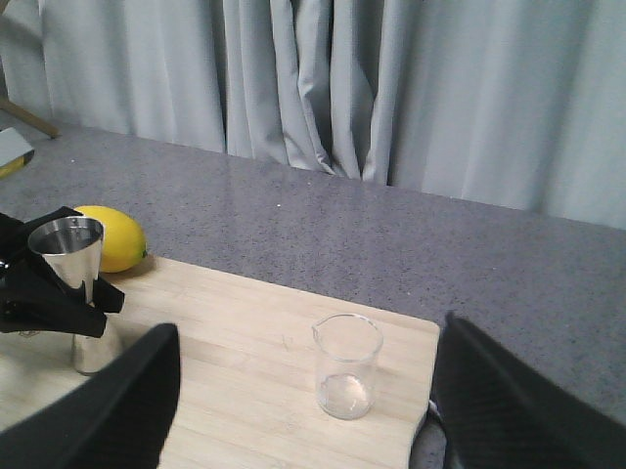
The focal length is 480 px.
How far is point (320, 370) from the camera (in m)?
0.344
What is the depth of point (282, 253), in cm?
56.1
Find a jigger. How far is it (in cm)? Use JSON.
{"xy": [68, 241], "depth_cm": 34.0}
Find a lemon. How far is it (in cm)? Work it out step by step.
Position in the image: (124, 238)
Edge pixels: (104, 207), (129, 268)
Size in pixels = sqrt((129 - 104)^2 + (268 - 207)^2) = 66 px
Real size ≈ 6.4 cm
Distance = focal length * real size / size in pixels = 480 * 6.4 / 66 = 46.5 cm
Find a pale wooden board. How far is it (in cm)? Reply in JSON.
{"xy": [248, 412], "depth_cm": 34.7}
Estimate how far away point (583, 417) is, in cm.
7.5
